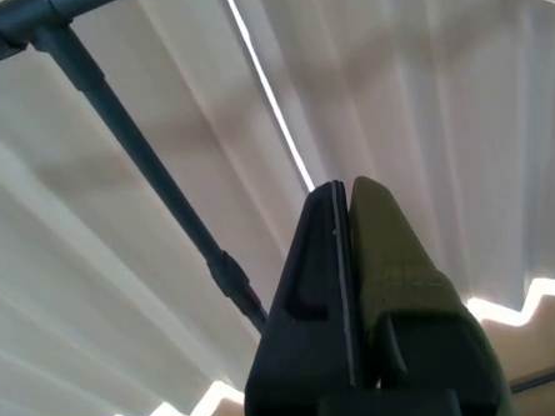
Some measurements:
### Need depth of pixel x=284, y=79 from the camera. I need it in centimeters.
59.4 cm

### What's the depth of pixel x=126, y=412 in this frame? I need it in centimeters.
121.9 cm

### Who's farther from the camera here, pixel x=254, y=150 or pixel x=163, y=49?
Pixel x=254, y=150

### distance from pixel x=465, y=124 to pixel x=59, y=382? I need it in centimeters.
114.2 cm

### Who's closer to the camera, pixel x=59, y=382 or pixel x=465, y=124?
Pixel x=465, y=124

